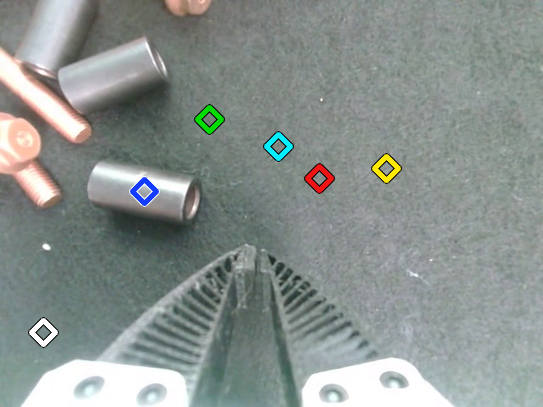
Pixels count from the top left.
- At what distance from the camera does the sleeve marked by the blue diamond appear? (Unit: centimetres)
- 13.4 cm.
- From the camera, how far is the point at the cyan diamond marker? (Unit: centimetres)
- 14.7 cm.
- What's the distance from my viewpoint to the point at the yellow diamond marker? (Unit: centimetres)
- 14.3 cm.
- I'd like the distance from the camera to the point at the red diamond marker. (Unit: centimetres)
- 14.5 cm.
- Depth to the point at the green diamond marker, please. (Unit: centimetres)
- 15.1 cm.
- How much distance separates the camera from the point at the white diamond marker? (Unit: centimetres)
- 13.8 cm.
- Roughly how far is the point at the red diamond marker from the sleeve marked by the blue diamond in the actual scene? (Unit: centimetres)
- 6.3 cm.
